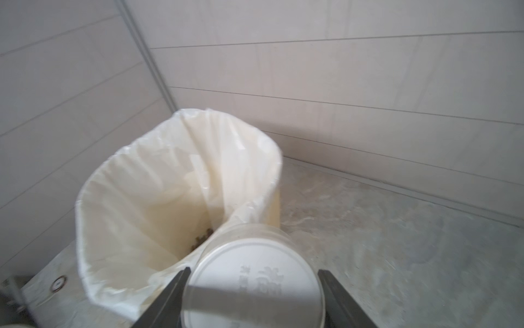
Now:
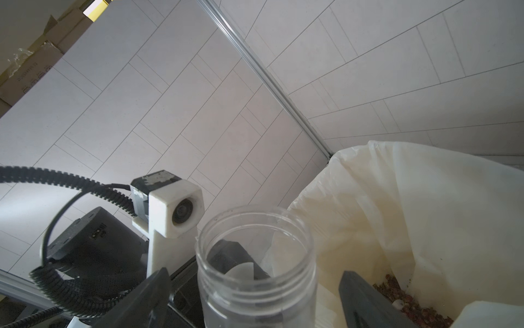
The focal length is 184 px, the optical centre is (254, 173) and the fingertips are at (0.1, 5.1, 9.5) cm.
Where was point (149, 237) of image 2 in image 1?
out of view
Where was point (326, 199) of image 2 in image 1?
[163, 151]
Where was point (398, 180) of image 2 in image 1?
[221, 148]
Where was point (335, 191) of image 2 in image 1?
[172, 145]
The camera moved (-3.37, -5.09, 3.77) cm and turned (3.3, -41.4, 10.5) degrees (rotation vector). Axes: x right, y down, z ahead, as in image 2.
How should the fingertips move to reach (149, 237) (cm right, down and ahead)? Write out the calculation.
Match in image 1: out of view, so can't triangulate
Depth ≈ 14.3 cm
Right of the camera ≈ -8.1 cm
Down from the camera ≈ 4.6 cm
From the fingertips = (right, down, depth) - fingertips = (-8.1, 4.6, 14.3) - (0.1, 5.1, 9.5) = (-8.2, -0.5, 4.8) cm
Would closing now pinch that exact spot? no
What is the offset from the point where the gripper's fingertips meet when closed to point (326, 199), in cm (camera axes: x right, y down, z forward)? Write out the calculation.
Match in image 1: (163, 151)
Lens distortion: small, but non-square pixels can throw off triangulation
Depth ≈ 32.3 cm
Right of the camera ≈ 12.8 cm
Down from the camera ≈ 4.2 cm
From the fingertips = (right, down, depth) - fingertips = (12.8, 4.2, 32.3) - (0.1, 5.1, 9.5) = (12.7, -0.9, 22.8) cm
Would closing now pinch that exact spot? no
